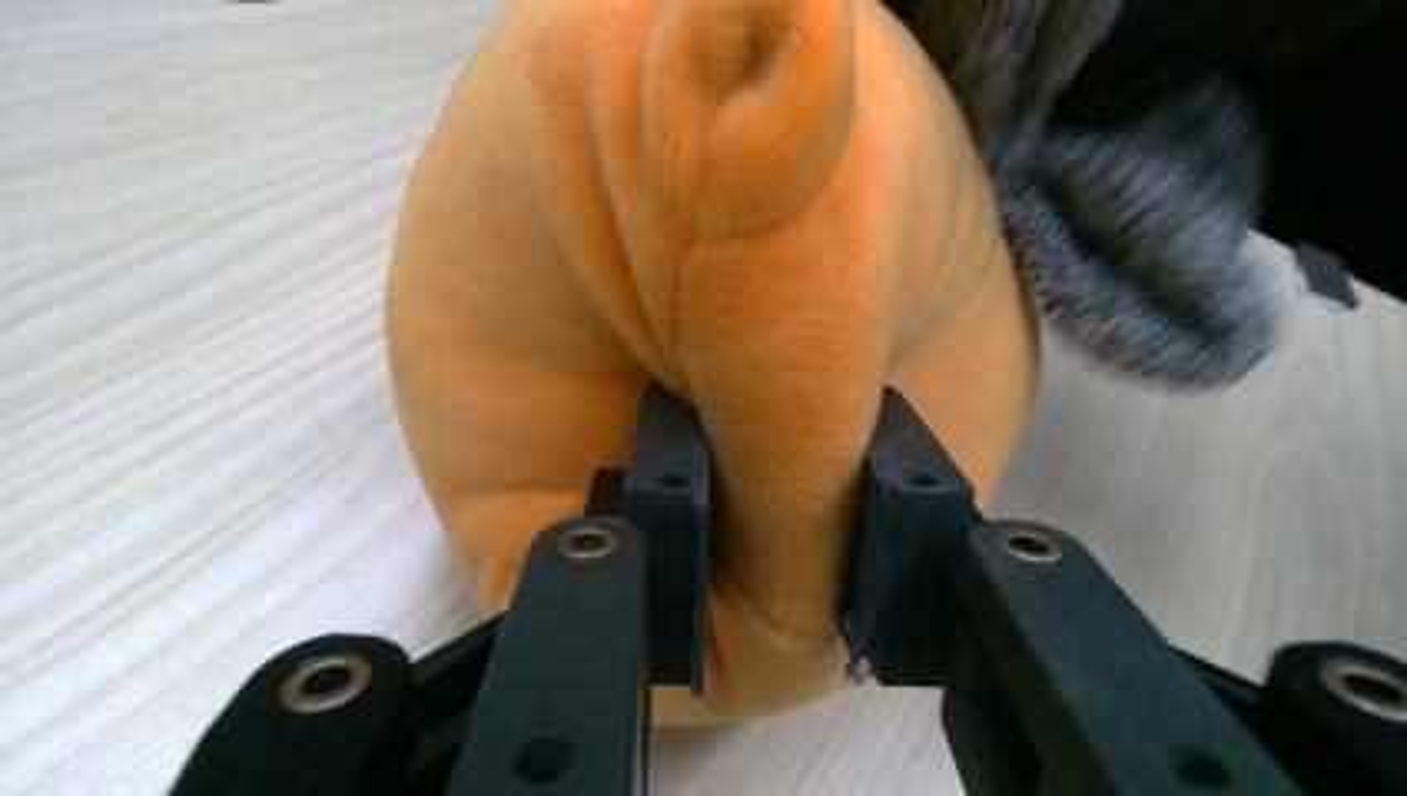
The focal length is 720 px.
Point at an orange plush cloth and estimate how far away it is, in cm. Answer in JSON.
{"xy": [701, 217], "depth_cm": 7.4}
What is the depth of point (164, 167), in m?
0.222
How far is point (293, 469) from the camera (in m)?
0.163
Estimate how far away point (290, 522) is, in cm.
15.5
